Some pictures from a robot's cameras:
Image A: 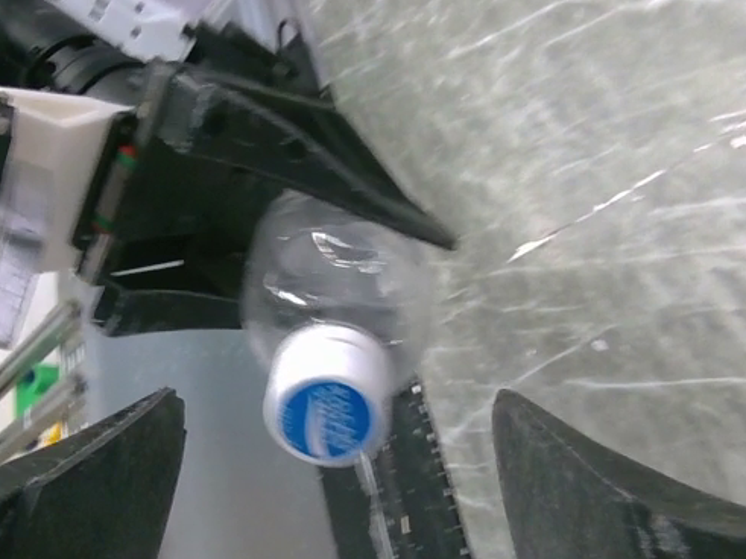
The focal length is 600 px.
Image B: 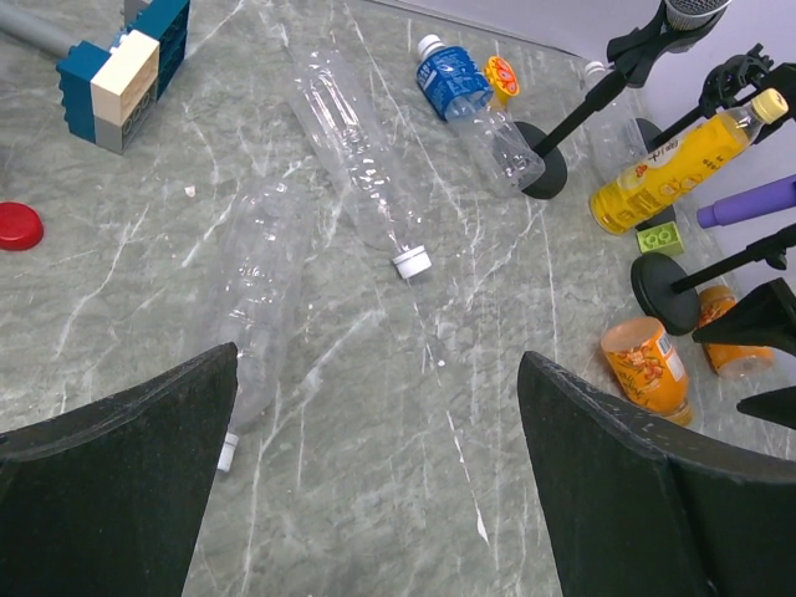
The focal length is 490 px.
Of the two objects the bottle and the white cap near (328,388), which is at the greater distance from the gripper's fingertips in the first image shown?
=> the bottle
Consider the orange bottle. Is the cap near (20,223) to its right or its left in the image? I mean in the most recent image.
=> left
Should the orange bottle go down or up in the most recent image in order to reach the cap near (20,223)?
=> up
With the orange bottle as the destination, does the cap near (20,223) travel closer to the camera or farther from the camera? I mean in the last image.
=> farther
